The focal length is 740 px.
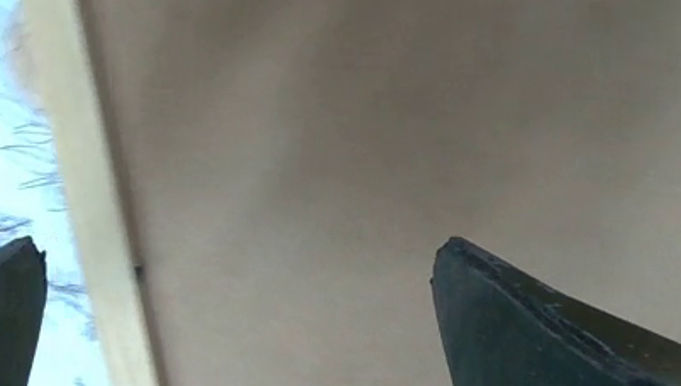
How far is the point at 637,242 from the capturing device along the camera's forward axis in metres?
0.181

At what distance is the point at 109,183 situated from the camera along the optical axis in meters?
0.191

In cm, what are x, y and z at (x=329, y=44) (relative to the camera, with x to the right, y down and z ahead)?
(-0.3, -3.5, 17.4)

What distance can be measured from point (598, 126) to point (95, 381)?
0.159 meters

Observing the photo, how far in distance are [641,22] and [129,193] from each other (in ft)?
0.423

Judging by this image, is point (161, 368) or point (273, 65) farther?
point (161, 368)

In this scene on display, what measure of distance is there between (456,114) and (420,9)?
0.085ft

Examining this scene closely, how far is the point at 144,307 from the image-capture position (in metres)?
0.202

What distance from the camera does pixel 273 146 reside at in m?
0.183

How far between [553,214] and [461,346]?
0.058 m

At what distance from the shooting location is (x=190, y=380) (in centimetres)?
20.9

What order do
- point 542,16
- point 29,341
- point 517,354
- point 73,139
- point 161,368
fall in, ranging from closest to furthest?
point 517,354 → point 29,341 → point 542,16 → point 73,139 → point 161,368

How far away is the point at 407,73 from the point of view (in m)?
0.174

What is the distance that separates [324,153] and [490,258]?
63mm

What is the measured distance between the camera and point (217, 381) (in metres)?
0.207

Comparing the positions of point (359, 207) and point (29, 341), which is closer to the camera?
point (29, 341)

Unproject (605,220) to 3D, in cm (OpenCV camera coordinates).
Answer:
(6.1, 0.6, 18.0)

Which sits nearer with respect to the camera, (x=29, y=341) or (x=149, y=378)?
(x=29, y=341)

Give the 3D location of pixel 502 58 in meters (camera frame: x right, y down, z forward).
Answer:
(0.036, -0.031, 0.171)

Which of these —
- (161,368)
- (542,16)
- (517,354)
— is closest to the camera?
(517,354)

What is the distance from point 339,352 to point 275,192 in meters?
0.048

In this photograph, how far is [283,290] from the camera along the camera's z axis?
0.640 ft

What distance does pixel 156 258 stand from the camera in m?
0.197
